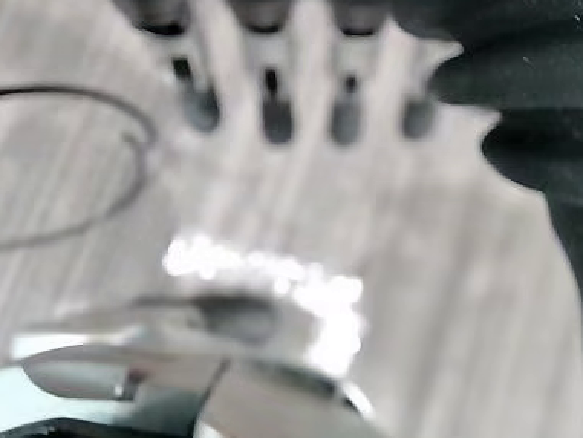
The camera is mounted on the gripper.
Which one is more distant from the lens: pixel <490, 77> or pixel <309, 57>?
Out of pixel <490, 77> and pixel <309, 57>, the one further from the camera is pixel <309, 57>.
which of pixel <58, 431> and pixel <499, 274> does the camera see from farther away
Seen from the camera, of pixel <58, 431> and pixel <499, 274> the further one is pixel <499, 274>.
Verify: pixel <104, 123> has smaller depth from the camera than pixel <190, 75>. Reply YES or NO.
NO
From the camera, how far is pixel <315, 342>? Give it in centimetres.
Along the camera's viewing axis, pixel <315, 342> is 58.6 cm out.
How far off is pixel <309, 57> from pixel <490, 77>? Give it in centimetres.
The distance separating pixel <490, 77> and pixel <309, 57> is roughly 58.1 cm.
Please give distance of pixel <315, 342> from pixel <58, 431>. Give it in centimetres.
Taking depth into account, pixel <315, 342> and pixel <58, 431> are 44.9 cm apart.
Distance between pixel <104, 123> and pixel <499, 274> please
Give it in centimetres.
The distance from pixel <104, 123> to pixel <499, 274> is 54.6 cm.
